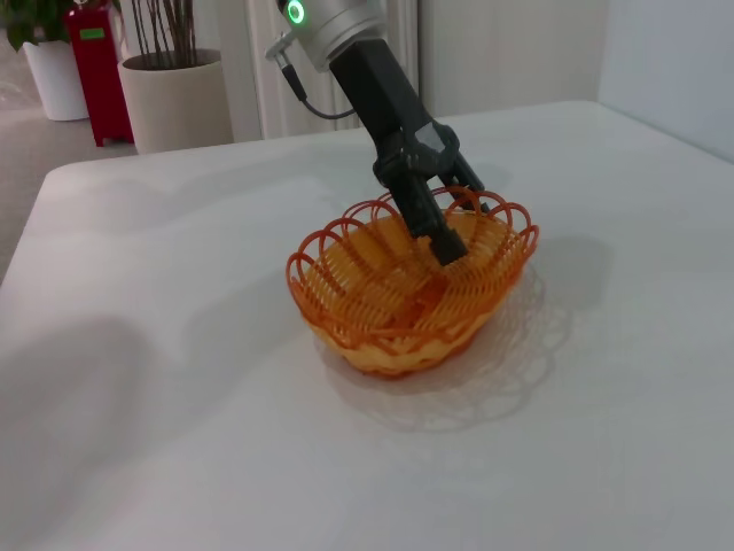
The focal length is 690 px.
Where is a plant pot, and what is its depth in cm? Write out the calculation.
Location: (52, 62)
Opposite edges: (46, 42), (66, 120)
Apparent size = sqrt((66 - 46)**2 + (120 - 42)**2) = 81 px
Real size ~ 34.9 cm
Depth = focal length * real size / apparent size = 690 * 34.9 / 81 = 297.3 cm
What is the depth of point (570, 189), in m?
0.570
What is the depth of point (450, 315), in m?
0.390
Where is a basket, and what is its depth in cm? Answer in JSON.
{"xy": [371, 289], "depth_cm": 42.0}
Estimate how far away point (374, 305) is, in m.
0.408
